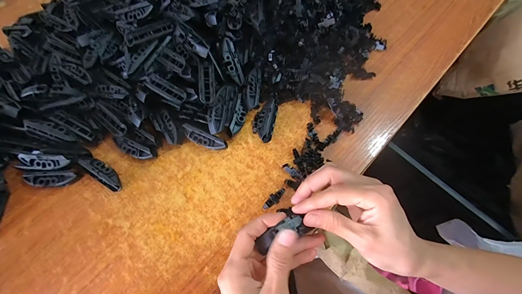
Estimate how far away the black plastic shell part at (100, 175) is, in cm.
35.2
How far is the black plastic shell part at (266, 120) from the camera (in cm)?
38.1
